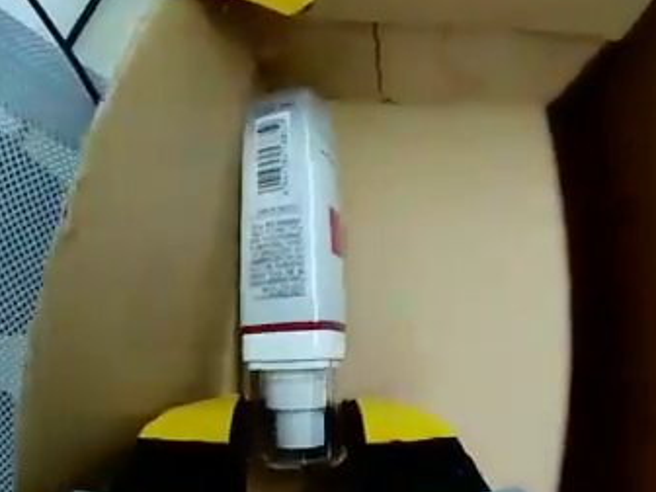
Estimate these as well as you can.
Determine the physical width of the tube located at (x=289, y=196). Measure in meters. 0.029 m or so.
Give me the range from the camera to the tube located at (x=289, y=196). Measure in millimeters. 121 mm.
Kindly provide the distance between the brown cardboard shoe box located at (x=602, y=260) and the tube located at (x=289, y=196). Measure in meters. The distance is about 0.116 m.
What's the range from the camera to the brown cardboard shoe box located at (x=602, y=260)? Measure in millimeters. Maybe 119 mm.
